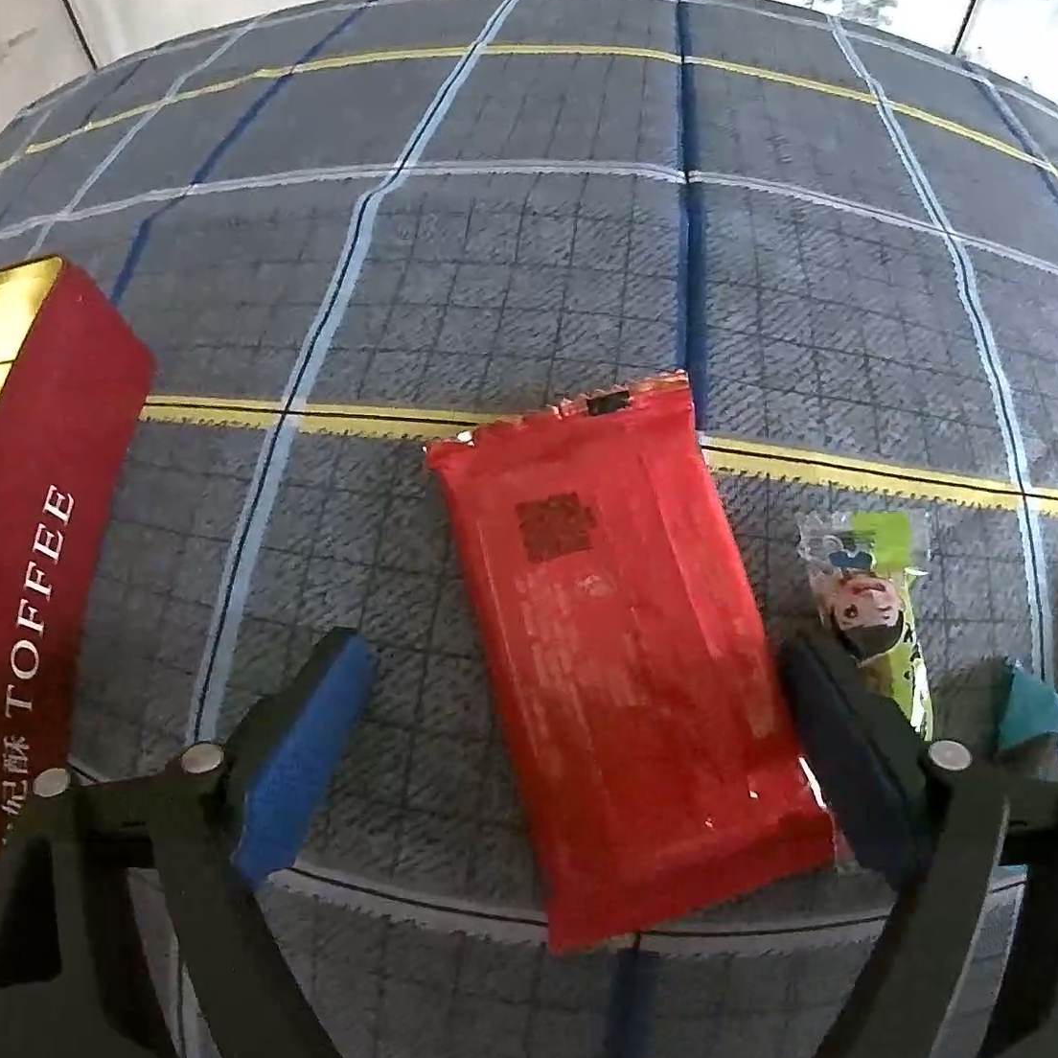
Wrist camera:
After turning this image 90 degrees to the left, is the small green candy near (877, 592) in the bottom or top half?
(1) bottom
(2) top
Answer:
2
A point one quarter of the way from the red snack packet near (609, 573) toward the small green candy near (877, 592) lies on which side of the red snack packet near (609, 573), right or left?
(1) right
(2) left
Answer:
1
